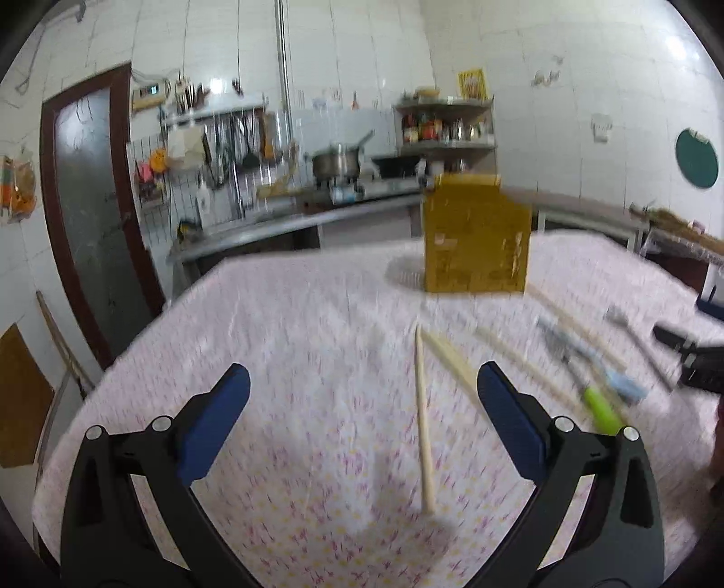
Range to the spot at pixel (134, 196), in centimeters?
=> 105.6 centimeters.
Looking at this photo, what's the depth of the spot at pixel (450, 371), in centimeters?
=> 25.0 centimeters.
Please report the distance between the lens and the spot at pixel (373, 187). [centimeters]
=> 128.2 centimeters.
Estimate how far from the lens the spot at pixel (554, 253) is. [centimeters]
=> 49.1 centimeters.
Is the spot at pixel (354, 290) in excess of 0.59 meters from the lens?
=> No.
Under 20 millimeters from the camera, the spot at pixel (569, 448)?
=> No.
